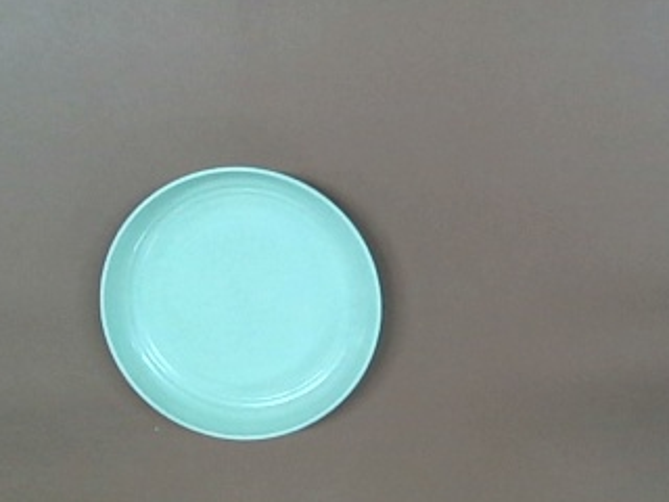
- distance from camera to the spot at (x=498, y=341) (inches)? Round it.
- 23 inches
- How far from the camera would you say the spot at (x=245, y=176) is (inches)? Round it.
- 22 inches
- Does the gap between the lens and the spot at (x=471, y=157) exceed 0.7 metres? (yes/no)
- no
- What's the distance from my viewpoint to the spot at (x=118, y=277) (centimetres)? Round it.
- 58 centimetres
